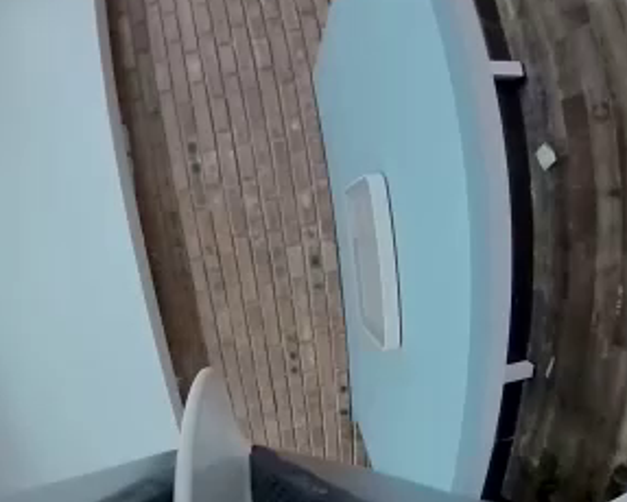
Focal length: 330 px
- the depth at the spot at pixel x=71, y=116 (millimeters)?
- approx. 883 mm
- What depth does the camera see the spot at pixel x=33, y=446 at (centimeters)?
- approx. 100.3 cm
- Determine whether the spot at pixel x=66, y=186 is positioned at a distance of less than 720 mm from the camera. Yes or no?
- no
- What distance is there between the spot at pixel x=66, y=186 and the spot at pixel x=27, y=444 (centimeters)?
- approx. 123.3 cm
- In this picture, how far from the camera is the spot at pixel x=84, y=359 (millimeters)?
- approx. 985 mm
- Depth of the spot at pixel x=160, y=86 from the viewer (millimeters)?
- approx. 1040 mm
